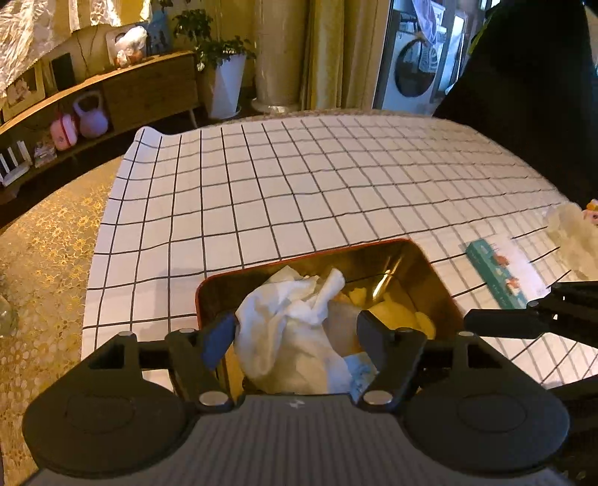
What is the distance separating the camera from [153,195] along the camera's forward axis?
0.335 metres

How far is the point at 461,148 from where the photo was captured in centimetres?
49.8

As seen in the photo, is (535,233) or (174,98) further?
(174,98)

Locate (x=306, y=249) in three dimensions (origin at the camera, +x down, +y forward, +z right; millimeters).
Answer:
(3, 291, 7)

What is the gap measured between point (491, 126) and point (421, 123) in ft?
0.889

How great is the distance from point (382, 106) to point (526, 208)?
150.1 cm

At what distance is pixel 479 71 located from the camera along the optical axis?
0.584 m

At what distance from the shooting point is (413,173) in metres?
0.405

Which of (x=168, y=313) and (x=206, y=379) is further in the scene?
(x=168, y=313)

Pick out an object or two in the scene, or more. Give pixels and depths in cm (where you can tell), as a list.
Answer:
- yellow soft toy (392,314)
- blue-printed white packet (361,374)
- crumpled white cloth (292,325): 12.5 cm
- red tin (411,277): 23.2 cm

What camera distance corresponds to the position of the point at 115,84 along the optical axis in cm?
97.0

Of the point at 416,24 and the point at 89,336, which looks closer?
the point at 89,336

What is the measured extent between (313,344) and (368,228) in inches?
8.68

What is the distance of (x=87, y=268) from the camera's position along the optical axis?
0.834 ft

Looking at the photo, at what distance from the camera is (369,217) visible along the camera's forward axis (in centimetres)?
33.1

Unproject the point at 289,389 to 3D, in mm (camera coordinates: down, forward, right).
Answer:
(66, 118, -5)

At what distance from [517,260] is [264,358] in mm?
319

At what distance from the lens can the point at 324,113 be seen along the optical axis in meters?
0.537
